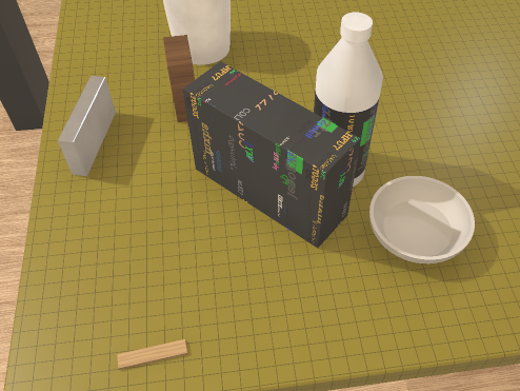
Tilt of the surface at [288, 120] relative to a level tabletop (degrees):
0°
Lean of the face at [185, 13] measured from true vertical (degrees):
2°
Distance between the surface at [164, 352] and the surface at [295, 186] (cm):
21.2 cm
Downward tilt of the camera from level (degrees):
51°
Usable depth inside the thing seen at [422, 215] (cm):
2.4 cm
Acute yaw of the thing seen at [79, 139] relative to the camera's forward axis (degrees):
10°
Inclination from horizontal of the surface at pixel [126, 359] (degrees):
1°
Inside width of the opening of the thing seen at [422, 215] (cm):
10.9 cm
